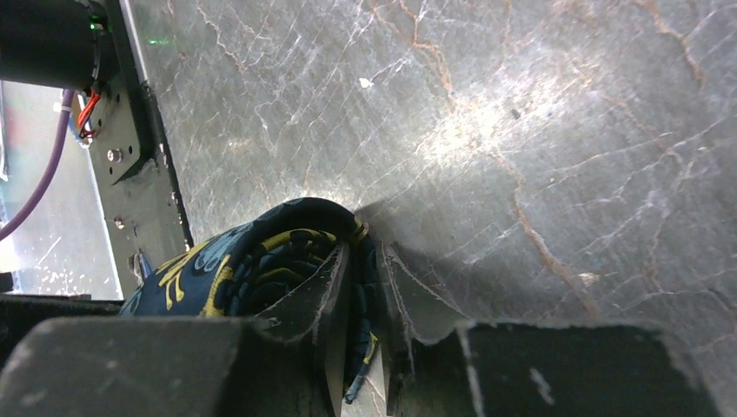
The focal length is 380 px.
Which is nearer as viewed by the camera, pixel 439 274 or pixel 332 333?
pixel 332 333

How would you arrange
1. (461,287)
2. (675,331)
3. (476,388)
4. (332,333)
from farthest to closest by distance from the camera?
(461,287)
(675,331)
(332,333)
(476,388)

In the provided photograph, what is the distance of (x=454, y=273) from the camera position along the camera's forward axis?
0.447ft

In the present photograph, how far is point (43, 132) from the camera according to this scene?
40.2 cm

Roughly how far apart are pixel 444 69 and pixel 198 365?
12.5cm

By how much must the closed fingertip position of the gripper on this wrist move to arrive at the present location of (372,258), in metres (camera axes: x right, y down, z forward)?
(0.004, 0.003, 0.004)

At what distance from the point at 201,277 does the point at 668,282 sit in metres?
0.13

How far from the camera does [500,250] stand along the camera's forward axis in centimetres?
12.6

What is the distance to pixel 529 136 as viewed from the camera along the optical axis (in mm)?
117

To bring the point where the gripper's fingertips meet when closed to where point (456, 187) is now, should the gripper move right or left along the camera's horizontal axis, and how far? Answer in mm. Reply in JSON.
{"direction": "right", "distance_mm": 33}

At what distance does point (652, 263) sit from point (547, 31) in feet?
0.24

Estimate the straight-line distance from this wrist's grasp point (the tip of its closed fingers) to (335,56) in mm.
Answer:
84

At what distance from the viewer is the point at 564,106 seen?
0.363 feet

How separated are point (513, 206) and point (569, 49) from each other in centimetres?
4.9

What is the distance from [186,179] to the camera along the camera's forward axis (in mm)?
241

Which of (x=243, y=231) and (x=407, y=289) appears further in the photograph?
(x=243, y=231)

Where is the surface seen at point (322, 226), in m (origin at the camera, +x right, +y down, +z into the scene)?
(-0.016, 0.006, 0.141)

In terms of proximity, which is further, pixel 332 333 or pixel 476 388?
pixel 332 333

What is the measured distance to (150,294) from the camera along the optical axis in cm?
13.5

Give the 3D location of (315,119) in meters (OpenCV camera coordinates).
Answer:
(-0.023, -0.041, 0.170)

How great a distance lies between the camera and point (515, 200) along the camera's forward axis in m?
0.12

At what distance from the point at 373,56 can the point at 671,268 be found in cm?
12.0

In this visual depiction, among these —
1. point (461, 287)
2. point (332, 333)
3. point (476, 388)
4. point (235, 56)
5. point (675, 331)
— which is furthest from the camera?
point (235, 56)

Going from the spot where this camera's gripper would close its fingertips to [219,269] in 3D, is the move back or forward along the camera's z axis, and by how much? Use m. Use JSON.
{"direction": "back", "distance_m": 0.037}

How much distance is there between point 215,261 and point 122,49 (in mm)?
235

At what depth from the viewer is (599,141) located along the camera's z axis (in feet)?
0.35

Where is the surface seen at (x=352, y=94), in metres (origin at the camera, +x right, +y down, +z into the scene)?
(-0.006, -0.048, 0.156)
